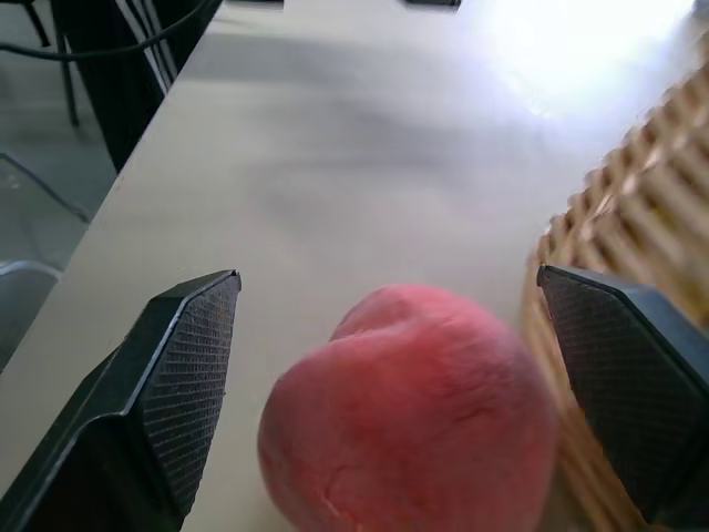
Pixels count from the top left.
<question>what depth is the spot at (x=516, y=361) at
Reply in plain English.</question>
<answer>9.1 cm from the camera.</answer>
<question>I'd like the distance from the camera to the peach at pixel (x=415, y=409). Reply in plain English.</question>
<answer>Roughly 8.3 cm from the viewpoint.</answer>
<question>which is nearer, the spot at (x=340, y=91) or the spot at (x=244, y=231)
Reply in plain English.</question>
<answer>Pretty sure it's the spot at (x=244, y=231).</answer>
